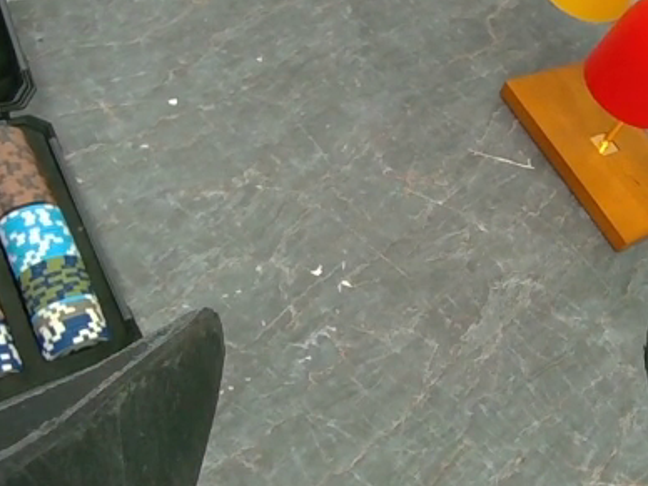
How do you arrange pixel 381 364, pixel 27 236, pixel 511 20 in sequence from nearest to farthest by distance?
1. pixel 27 236
2. pixel 381 364
3. pixel 511 20

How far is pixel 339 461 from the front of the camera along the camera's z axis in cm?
51.8

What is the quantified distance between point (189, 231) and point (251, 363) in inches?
4.76

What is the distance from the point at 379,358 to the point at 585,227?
0.837 ft

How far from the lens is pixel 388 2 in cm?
78.7

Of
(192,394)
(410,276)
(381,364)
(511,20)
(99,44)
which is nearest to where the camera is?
(192,394)

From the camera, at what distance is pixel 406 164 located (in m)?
0.671

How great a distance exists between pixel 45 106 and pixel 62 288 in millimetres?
218

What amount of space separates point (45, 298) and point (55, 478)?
0.411 m

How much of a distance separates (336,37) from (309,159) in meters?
0.163

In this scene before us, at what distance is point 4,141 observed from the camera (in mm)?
529

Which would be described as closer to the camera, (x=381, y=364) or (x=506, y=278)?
(x=381, y=364)

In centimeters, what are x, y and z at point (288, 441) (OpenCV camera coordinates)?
(-2.3, 14.0, 52.0)

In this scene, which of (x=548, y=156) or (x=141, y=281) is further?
(x=548, y=156)

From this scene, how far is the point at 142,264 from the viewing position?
0.573m

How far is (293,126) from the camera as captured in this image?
0.671 meters

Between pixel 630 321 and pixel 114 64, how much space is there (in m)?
0.515

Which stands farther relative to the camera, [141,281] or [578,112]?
[578,112]

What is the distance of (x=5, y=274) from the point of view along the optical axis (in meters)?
0.493

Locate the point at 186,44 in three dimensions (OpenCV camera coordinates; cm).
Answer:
(-12.5, -18.5, 69.9)

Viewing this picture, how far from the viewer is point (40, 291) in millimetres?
480

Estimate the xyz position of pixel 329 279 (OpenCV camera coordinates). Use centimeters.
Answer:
(0.7, 3.0, 59.3)

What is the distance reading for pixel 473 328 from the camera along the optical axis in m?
0.592
